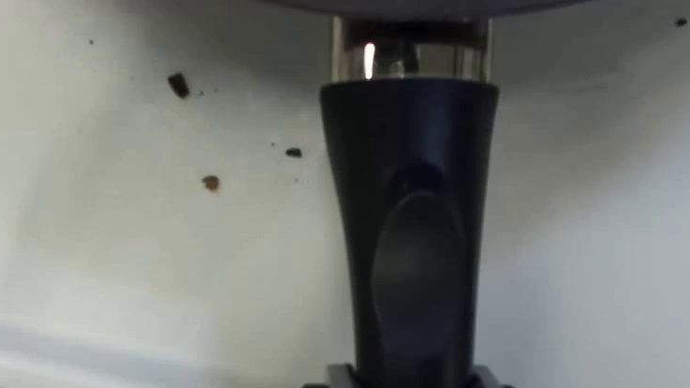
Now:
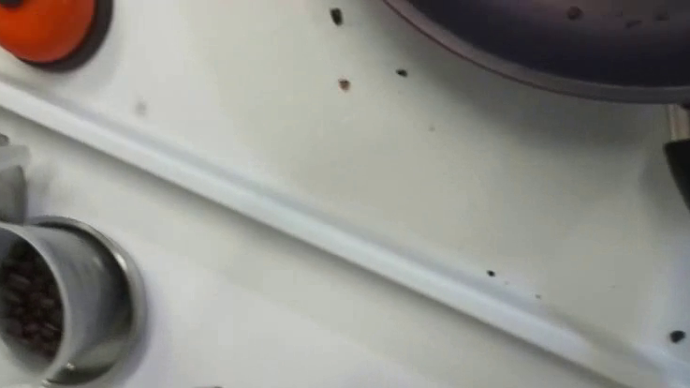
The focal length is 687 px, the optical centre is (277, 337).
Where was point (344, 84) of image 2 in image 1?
[210, 182]
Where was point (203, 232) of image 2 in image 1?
out of view
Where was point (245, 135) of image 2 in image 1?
[69, 279]
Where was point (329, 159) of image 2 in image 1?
[203, 292]
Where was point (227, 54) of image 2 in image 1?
[14, 167]
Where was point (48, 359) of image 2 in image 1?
out of view
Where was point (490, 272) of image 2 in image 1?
out of view
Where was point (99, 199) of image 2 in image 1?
out of view
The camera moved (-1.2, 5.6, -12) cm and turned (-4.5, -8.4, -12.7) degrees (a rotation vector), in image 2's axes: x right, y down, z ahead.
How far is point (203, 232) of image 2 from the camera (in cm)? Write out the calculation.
In image 1: out of view, so can't triangulate
Depth by eye ~ 37.8 cm
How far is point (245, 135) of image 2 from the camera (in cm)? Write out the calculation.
In image 1: (69, 279)
Lens distortion: small
With the camera's turn undone = (69, 279) rotated by (4.5, 8.4, 12.7) degrees = (196, 194)
Disparity in y = 194 - 135 = 59 px
Pixels from centre = 194 - 337 = -143 px
Depth = (focal length * move down - pixels from centre * move ahead) / disparity = (687 * 5.6 - (-143) * (-12)) / 59 = (3847.2 - 1716) / 59 = 2131.2 / 59 = 36.1 cm
